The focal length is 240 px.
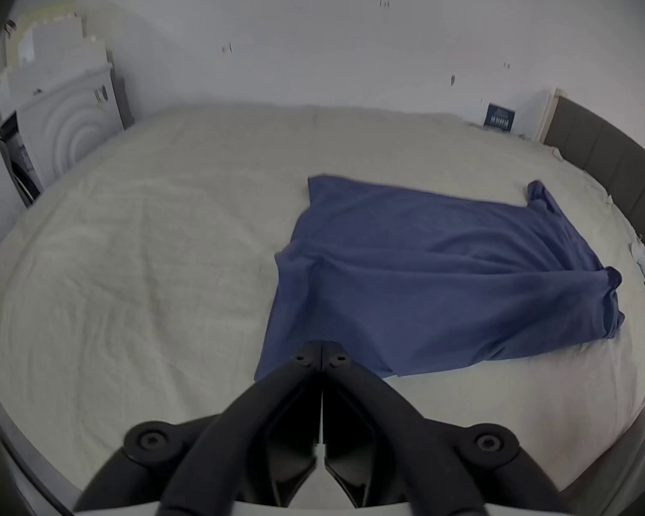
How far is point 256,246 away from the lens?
0.312 metres

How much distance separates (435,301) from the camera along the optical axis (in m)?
0.261

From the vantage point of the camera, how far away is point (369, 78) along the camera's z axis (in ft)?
2.632

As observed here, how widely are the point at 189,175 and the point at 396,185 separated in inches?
15.95

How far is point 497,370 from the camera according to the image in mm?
209

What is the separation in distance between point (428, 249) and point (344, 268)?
0.125 m

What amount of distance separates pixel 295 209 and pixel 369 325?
20.7 cm

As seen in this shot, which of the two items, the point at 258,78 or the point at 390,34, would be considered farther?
the point at 258,78

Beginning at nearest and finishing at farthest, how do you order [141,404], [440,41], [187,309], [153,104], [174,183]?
[141,404] → [187,309] → [174,183] → [440,41] → [153,104]

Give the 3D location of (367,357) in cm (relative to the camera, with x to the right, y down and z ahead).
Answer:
(4.3, 9.5, 21.7)

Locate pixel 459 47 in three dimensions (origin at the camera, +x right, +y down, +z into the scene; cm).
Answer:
(58.3, -86.8, 64.0)

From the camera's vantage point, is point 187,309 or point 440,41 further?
point 440,41

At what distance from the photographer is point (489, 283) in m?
0.272

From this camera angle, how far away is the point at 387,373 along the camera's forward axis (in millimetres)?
208

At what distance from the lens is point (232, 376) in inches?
8.10

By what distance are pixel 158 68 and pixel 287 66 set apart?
650mm

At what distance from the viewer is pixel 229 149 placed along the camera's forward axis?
502mm

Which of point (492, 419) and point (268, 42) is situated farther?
point (268, 42)

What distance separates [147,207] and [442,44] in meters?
1.165

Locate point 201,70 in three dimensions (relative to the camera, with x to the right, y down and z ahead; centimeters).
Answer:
(-54.6, -82.2, 76.8)

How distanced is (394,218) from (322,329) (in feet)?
0.667

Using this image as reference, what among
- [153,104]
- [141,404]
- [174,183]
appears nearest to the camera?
[141,404]

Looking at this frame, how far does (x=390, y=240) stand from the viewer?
322mm
